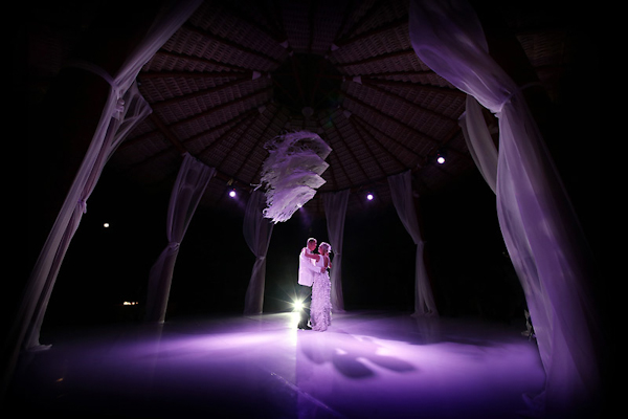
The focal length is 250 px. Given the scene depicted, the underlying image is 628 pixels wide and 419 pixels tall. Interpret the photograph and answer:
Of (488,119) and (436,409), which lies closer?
(436,409)

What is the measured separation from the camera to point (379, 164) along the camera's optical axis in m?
6.24

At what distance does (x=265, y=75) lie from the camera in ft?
14.3

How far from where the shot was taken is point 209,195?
7176mm

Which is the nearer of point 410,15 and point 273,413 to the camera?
point 273,413

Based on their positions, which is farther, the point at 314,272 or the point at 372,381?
the point at 314,272

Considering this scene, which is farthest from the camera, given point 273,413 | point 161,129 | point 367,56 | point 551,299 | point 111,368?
point 161,129

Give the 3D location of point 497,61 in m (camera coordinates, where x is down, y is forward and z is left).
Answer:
(-1.10, 1.88, -1.36)

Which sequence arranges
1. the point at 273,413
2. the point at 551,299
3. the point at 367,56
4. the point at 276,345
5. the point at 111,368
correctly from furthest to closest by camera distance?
the point at 367,56 → the point at 276,345 → the point at 111,368 → the point at 551,299 → the point at 273,413

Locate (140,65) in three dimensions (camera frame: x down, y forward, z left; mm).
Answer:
(-1090, 1920, 1313)

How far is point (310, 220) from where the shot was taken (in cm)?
911

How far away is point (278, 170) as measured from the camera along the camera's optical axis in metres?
3.22

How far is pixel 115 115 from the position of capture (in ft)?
7.38

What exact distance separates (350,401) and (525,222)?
143 centimetres

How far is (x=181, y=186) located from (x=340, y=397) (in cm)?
506

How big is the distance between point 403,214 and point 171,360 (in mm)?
5334

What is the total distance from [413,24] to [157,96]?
4.10 meters

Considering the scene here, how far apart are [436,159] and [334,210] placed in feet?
9.26

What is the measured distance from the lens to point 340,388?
1435 mm

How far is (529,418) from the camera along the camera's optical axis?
3.66ft

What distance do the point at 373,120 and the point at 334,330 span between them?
3951mm

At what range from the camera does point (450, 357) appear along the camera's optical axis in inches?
81.5

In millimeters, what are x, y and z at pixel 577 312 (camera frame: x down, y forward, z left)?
(503, 1235, -1283)
